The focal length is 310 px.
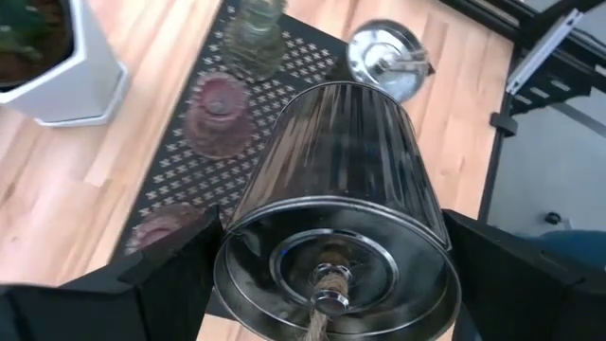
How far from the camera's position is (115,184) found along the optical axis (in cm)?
39.9

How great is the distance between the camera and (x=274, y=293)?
104mm

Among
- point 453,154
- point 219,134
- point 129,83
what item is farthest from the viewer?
point 453,154

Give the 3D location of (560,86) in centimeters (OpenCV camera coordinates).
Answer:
(56.4, -19.2, 67.1)

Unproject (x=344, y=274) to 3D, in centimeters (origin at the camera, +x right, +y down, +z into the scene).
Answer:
(1.1, 2.9, 8.8)

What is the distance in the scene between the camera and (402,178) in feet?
0.293

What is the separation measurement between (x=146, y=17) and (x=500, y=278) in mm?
519

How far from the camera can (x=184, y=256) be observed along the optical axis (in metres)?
0.077

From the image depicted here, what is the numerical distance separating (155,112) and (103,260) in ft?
0.673

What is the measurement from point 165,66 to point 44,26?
15.6 centimetres

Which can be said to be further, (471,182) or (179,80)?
(471,182)

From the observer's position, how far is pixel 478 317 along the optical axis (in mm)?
84

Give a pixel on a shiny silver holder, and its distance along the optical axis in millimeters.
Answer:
(336, 190), 77 millimeters

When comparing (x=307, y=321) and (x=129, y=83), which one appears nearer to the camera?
(x=307, y=321)

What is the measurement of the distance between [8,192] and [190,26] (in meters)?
0.318

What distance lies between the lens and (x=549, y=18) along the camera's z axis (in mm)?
544

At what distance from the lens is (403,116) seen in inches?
5.19

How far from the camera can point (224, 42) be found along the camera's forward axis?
31.9cm
